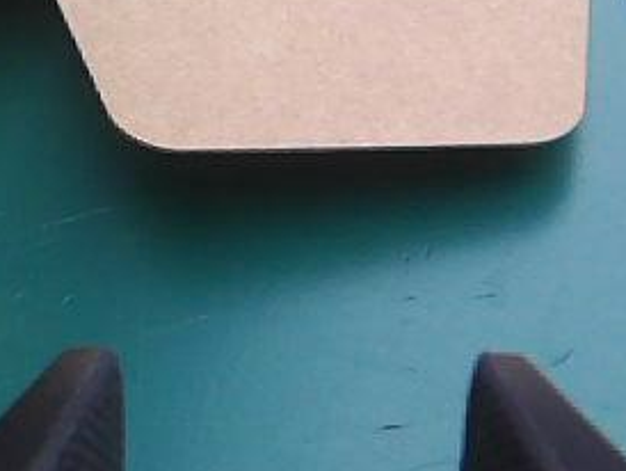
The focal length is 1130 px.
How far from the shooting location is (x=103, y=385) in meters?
0.110

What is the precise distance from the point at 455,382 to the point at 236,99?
9.0cm

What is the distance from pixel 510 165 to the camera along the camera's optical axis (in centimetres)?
31.2

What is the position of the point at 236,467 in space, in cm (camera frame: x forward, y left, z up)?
(27.5, 1.8, -5.5)

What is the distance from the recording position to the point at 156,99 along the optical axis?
0.288 metres

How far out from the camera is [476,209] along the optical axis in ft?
1.005

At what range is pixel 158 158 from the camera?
1.072ft

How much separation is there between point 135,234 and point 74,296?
24mm

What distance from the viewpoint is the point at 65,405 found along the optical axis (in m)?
0.103

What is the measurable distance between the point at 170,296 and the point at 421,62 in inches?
3.65

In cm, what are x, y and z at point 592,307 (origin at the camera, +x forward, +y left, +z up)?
(28.8, -7.0, -1.8)

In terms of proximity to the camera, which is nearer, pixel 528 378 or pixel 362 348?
pixel 528 378

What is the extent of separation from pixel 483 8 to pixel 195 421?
0.143 m

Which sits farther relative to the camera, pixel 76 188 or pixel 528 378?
pixel 76 188

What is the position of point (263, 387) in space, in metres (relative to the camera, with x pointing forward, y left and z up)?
(0.285, 0.012, -0.038)

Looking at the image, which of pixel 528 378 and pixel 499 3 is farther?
pixel 499 3

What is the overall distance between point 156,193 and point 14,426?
22.3 centimetres

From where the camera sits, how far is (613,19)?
33.6 centimetres

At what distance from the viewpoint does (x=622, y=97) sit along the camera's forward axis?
32.1 centimetres

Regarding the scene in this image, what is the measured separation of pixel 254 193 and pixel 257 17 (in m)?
0.050

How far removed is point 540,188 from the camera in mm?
308
